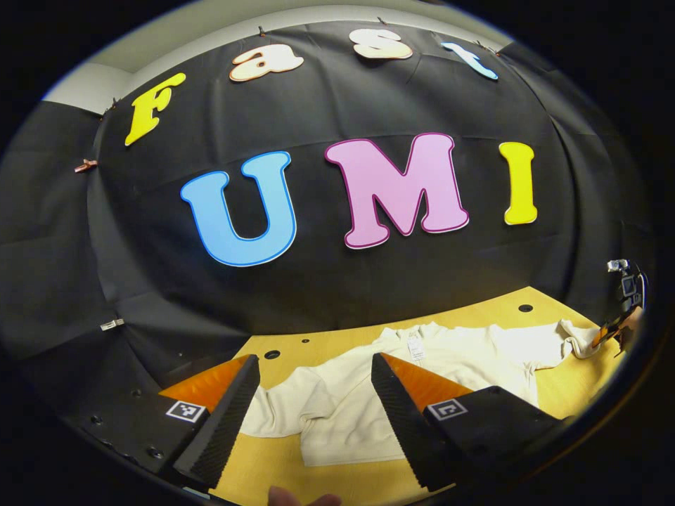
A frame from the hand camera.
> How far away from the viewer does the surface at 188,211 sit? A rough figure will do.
~0.54 m.
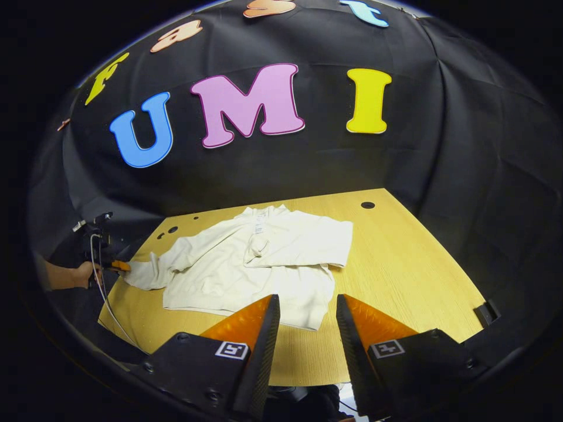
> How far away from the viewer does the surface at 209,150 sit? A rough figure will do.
~0.63 m.
